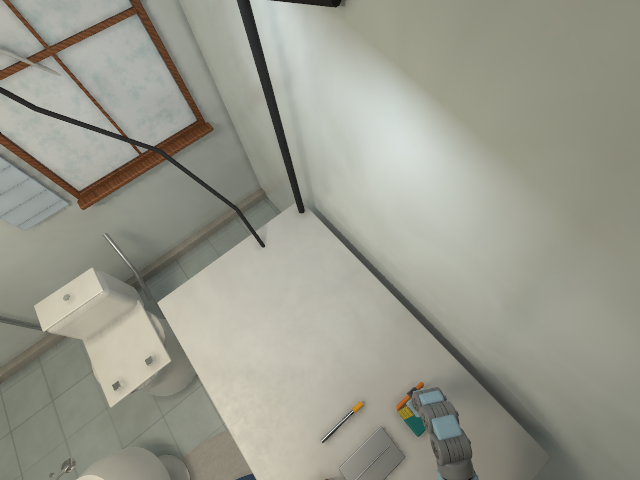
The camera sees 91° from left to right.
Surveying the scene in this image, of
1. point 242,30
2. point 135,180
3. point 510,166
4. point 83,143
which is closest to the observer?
point 510,166

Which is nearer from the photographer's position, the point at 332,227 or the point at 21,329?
the point at 332,227

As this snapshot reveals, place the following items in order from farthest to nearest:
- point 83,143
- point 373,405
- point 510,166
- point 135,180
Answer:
point 135,180 → point 83,143 → point 373,405 → point 510,166

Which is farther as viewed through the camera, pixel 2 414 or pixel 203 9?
pixel 2 414

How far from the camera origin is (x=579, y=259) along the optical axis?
0.579 metres

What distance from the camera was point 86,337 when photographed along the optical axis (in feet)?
6.003

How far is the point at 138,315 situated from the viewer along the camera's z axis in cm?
190.4

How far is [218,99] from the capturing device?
1935mm

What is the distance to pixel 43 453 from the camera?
6.783ft

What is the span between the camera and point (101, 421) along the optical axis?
2121mm

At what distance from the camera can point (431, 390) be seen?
94.3cm

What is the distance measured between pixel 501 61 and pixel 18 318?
114.59 inches

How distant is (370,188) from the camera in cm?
108.2

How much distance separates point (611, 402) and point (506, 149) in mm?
700

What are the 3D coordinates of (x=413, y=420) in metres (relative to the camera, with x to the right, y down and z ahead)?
(0.361, 0.697, 1.207)

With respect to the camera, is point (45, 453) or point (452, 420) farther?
point (45, 453)

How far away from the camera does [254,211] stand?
2764 mm

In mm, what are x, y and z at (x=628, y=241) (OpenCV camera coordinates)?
(481, 2, 487)

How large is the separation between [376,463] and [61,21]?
2.114 m

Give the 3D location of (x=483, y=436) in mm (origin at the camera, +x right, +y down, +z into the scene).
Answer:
(616, 741, 1178)

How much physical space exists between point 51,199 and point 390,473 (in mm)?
2077

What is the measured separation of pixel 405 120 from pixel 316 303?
0.962m

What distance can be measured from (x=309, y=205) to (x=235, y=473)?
1.697 metres
